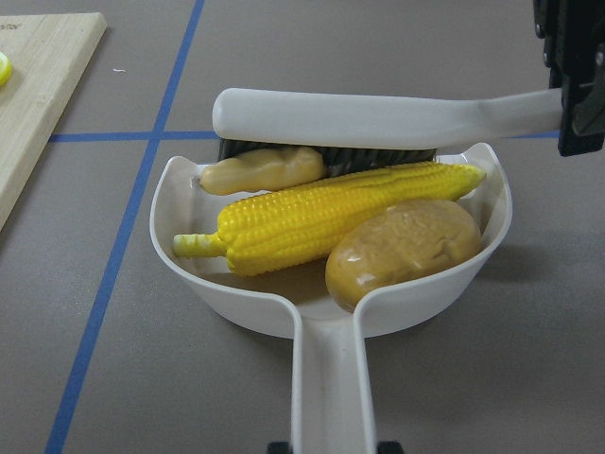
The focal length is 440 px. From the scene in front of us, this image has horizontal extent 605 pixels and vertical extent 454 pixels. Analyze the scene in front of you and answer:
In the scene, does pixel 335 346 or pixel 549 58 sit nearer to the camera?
pixel 335 346

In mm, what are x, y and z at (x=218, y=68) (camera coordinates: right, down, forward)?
(-83, -159, 434)

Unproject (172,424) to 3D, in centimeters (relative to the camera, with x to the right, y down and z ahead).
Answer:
(-7.4, 11.1, 25.0)

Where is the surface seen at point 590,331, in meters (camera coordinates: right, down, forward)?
(0.173, 0.062, 0.264)

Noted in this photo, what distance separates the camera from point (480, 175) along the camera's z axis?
0.929 ft

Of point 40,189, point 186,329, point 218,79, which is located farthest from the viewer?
point 218,79

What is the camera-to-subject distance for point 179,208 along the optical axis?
0.993 ft

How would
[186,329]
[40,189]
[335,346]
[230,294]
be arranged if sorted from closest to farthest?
1. [335,346]
2. [230,294]
3. [186,329]
4. [40,189]

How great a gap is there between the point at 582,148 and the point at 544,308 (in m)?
0.102

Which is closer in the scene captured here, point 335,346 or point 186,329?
point 335,346

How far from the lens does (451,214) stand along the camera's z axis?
0.824ft

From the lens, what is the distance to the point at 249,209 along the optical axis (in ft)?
0.875

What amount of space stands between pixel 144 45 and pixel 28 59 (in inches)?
4.40

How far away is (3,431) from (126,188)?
0.600 ft

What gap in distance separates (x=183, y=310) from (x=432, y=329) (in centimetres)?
15.9

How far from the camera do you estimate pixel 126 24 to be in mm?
489

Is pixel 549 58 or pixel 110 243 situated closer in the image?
pixel 549 58

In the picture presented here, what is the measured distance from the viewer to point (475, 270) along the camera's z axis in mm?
238

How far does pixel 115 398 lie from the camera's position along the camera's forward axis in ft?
0.852

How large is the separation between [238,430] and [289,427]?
0.029 m

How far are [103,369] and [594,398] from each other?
0.286 m

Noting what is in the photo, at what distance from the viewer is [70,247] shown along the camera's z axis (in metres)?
0.324

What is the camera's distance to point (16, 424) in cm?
25.5
